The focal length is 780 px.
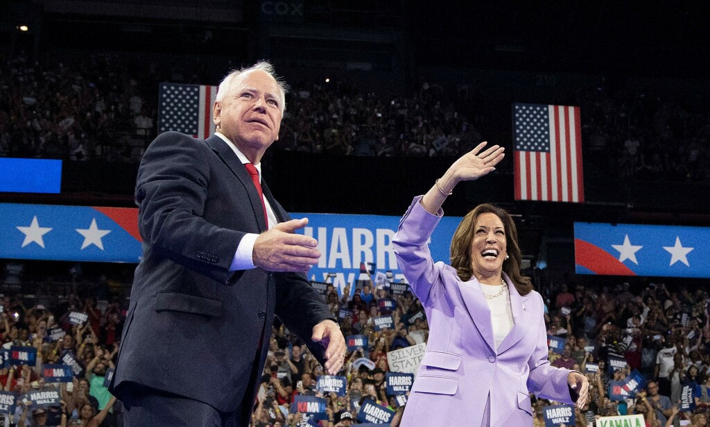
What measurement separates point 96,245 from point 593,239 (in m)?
8.08

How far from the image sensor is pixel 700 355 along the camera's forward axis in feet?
32.8

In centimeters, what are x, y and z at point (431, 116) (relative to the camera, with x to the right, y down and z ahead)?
(148, -186, 1503)

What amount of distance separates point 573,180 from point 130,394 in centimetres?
1128

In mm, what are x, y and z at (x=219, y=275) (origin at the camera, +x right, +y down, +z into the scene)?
(-286, 130, 1643)

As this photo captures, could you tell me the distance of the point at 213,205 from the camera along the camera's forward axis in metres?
1.80

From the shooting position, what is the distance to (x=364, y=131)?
14.3m

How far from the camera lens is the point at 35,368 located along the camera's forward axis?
825 centimetres

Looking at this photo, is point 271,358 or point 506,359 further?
point 271,358

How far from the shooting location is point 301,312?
2.04 m

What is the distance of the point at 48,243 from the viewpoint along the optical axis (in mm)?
12094

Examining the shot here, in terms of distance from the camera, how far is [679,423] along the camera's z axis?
27.2 feet

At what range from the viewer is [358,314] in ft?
32.7

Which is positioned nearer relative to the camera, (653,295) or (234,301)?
(234,301)

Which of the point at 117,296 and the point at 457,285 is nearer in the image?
the point at 457,285

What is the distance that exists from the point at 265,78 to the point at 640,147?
565 inches

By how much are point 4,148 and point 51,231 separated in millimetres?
1557

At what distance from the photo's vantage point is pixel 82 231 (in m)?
12.2

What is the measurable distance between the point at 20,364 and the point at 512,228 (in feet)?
21.9

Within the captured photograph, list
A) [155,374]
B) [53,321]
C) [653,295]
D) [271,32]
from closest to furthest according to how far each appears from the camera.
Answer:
1. [155,374]
2. [53,321]
3. [653,295]
4. [271,32]

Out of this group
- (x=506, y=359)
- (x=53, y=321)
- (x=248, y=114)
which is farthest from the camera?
(x=53, y=321)

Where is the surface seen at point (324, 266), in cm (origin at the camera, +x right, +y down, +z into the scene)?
(-48, 82, 1218)

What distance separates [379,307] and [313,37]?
30.1ft
